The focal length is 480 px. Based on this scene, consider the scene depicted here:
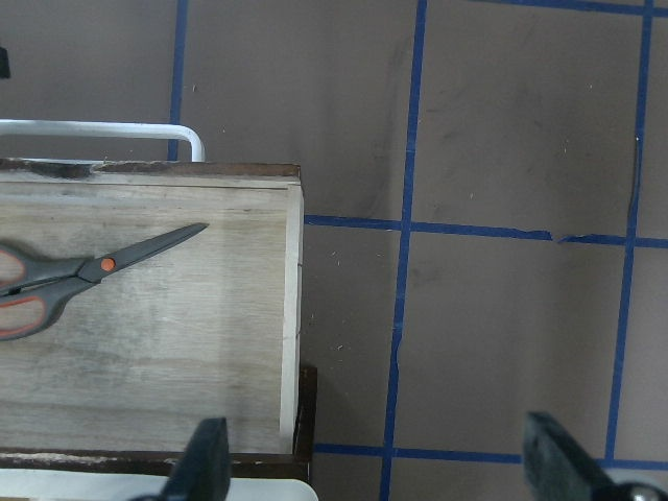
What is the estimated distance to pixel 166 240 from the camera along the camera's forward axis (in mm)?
381

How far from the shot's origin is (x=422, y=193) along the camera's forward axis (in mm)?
500

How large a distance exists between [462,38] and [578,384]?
1.250 feet

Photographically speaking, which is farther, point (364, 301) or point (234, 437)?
point (364, 301)

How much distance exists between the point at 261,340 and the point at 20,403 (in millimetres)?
192

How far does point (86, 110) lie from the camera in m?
0.49

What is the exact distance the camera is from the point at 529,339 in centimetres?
50.8

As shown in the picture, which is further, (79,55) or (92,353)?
(79,55)

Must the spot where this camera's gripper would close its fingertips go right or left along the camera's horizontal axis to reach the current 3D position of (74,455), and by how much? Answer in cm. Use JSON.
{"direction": "left", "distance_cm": 17.2}

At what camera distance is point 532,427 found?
0.14 meters

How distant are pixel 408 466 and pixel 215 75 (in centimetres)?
45.1

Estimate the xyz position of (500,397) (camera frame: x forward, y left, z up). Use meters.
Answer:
(0.510, -0.174, -0.153)

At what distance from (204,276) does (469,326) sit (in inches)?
10.99

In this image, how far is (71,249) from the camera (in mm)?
383

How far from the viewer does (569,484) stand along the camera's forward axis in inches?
4.60

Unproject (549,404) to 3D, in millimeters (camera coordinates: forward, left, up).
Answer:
(511, -226, -161)

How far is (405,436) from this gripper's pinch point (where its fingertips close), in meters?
0.38

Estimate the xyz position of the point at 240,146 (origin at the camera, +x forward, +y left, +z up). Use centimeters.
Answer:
(49.5, 9.7, 10.8)

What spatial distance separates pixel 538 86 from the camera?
49.8 centimetres

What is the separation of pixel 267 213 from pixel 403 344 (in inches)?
8.73

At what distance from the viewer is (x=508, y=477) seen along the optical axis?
0.51 metres

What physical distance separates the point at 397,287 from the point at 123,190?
279 millimetres

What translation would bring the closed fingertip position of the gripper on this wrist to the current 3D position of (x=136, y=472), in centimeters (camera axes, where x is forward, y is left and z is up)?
(13.1, 13.2, -7.5)

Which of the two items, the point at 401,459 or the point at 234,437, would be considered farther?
the point at 401,459

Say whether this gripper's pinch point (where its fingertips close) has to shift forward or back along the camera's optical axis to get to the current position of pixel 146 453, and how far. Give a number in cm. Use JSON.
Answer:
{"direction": "forward", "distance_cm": 14.0}
